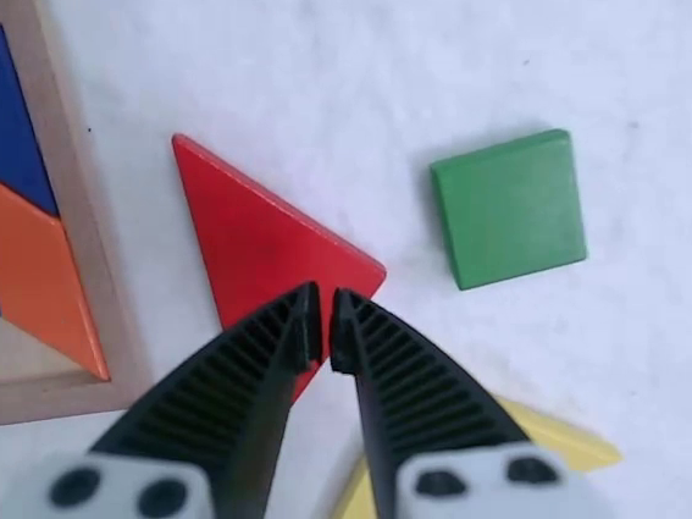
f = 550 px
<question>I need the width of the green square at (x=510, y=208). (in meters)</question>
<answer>I'd say 0.036 meters.</answer>
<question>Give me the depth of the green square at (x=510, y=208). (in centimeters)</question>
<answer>Roughly 14.4 centimeters.</answer>
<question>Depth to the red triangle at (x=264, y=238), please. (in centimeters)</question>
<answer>About 14.9 centimeters from the camera.</answer>
